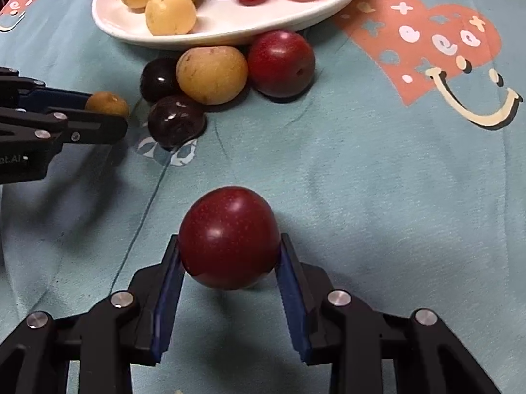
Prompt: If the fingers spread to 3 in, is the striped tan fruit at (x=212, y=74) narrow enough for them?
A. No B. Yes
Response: B. Yes

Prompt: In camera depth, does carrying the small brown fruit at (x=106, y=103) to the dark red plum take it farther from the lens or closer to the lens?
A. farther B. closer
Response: B. closer

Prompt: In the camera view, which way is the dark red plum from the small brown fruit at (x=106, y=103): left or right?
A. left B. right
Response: B. right

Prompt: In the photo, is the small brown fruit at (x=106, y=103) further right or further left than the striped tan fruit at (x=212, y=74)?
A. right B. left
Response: B. left

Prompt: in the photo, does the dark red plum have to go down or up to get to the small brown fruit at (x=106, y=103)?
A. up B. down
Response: A. up

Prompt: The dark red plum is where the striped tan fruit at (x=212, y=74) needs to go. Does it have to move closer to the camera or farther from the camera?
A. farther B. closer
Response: B. closer

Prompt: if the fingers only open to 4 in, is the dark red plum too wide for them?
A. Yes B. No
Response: B. No

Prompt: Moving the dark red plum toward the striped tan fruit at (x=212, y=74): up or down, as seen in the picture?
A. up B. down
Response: A. up

